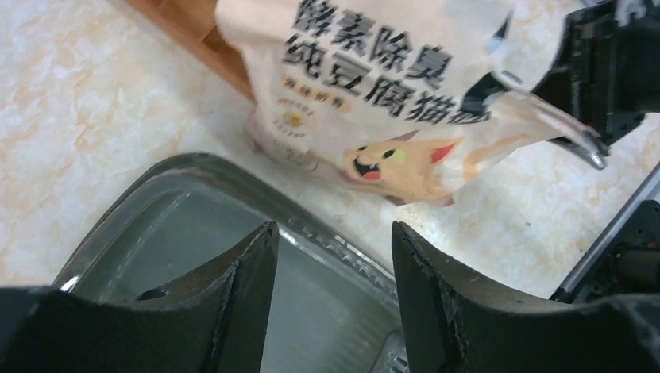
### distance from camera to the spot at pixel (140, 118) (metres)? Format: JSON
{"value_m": 0.383}

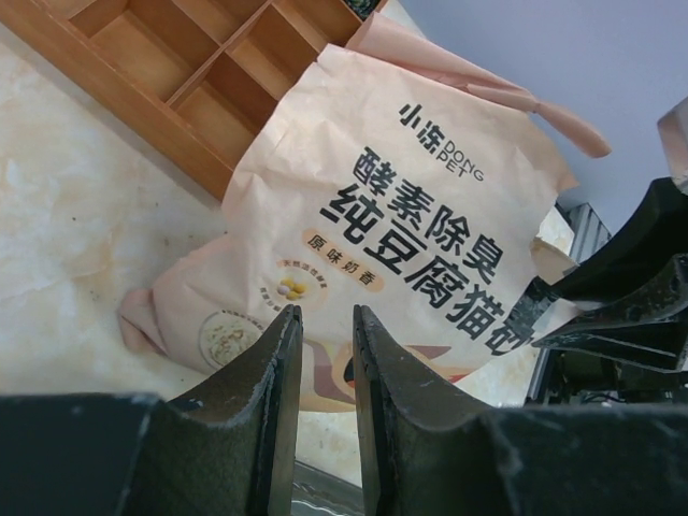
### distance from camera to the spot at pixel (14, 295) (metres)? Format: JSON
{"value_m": 0.293}

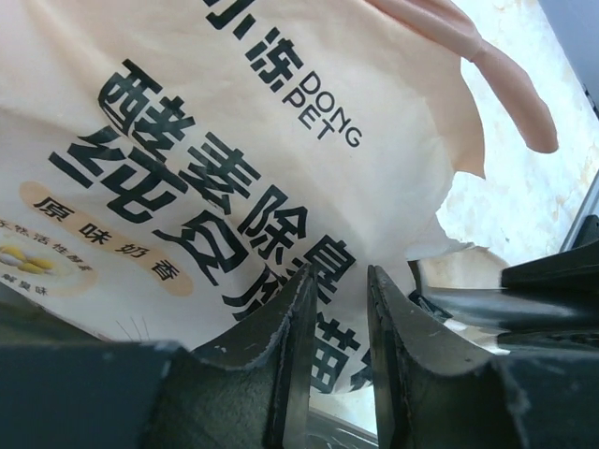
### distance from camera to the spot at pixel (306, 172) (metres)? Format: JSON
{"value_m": 0.144}

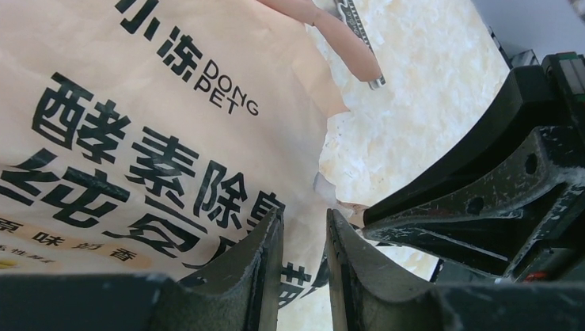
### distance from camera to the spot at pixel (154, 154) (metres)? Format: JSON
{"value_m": 0.113}

